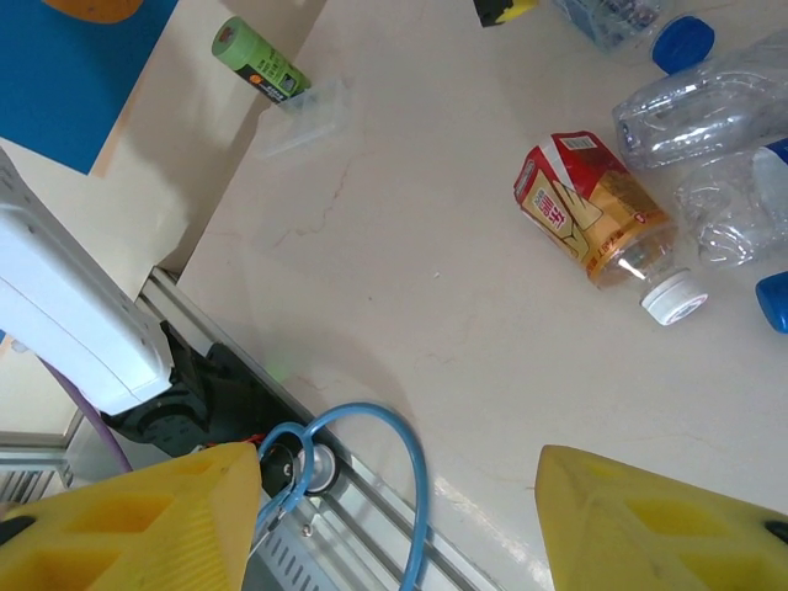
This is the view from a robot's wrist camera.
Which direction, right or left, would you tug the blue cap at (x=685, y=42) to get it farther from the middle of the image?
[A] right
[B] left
[A] right
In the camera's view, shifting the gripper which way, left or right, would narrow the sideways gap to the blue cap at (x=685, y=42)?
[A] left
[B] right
[B] right
